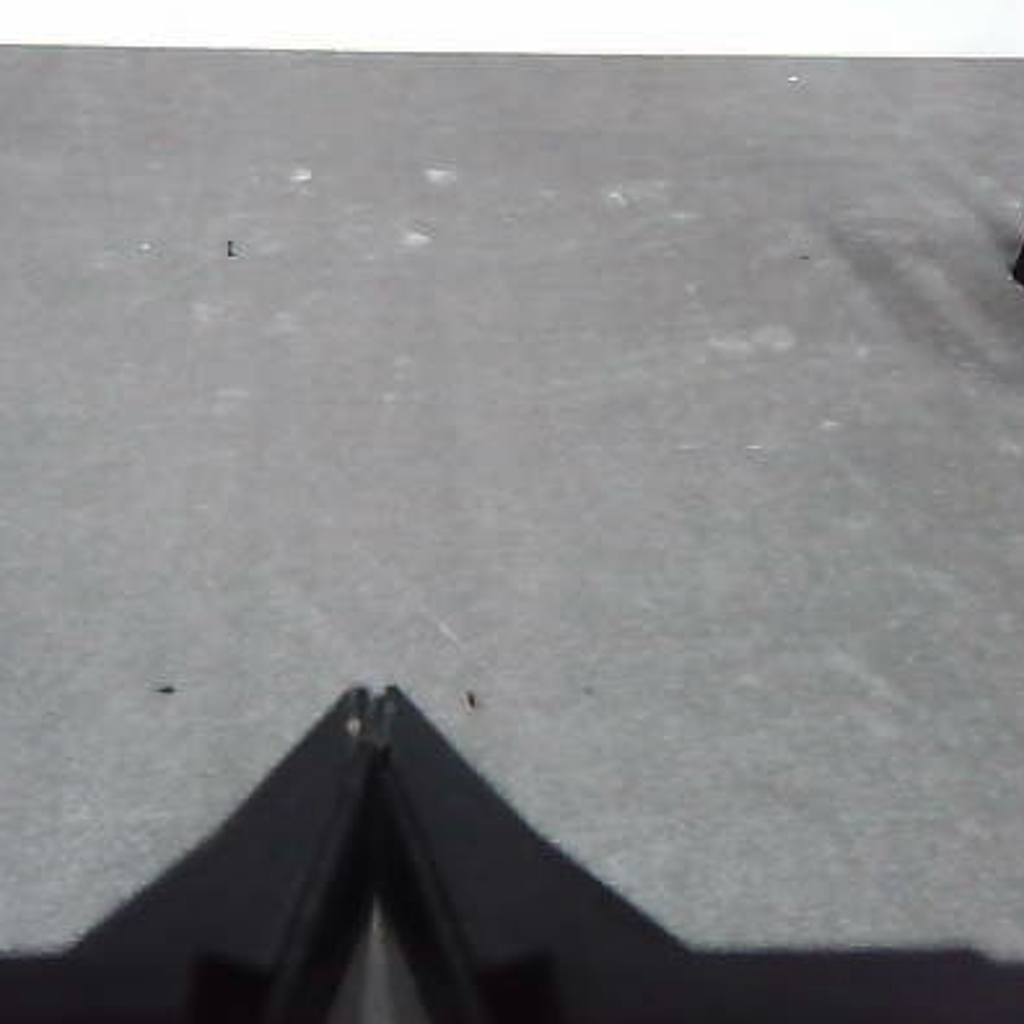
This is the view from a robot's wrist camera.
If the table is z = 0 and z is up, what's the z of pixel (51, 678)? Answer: 0.000 m.
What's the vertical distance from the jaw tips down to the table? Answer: 0.107 m.
